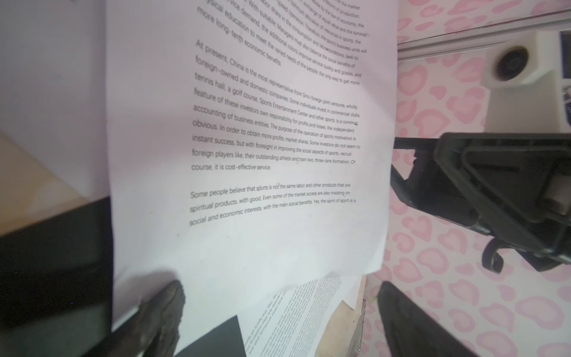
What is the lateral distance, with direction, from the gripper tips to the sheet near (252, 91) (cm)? left: 1.2cm
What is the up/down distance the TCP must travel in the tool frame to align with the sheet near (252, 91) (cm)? up: 7.8cm
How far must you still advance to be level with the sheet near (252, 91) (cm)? 5.7cm
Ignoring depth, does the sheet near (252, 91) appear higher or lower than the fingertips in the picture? higher
